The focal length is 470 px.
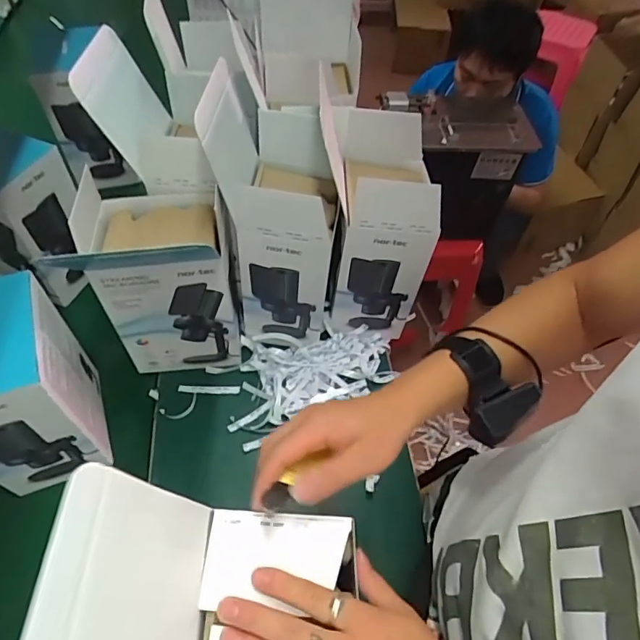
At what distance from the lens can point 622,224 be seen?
163.1 centimetres

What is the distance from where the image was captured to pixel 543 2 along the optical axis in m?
2.091

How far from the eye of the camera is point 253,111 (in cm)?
66.9

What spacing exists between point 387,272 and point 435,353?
0.739 ft

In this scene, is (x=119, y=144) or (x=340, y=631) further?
(x=119, y=144)

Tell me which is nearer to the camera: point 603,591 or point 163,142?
point 603,591

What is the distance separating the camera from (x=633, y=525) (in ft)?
0.914

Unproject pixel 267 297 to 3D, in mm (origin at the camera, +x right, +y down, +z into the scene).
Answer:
(-72, -31, 651)

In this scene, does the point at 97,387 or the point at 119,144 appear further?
the point at 97,387

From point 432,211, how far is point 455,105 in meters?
0.721

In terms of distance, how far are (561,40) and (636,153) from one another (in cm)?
66.2

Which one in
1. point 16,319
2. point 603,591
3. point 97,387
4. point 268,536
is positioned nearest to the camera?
point 603,591

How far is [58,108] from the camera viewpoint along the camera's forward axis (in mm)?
795

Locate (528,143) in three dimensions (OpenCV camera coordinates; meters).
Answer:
(0.452, -0.382, 1.027)

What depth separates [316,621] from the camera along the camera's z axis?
0.328 meters

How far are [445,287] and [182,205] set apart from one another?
3.810 feet

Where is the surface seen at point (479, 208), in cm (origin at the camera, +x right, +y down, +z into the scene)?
(40.1, -28.1, 119.2)

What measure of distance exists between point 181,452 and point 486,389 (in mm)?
476

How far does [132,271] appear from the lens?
0.526 meters

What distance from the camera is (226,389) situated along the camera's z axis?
2.282 feet

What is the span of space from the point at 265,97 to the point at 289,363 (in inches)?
16.36

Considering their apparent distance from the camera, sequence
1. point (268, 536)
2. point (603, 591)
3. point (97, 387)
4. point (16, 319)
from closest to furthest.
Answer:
1. point (603, 591)
2. point (268, 536)
3. point (16, 319)
4. point (97, 387)

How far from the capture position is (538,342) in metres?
0.432
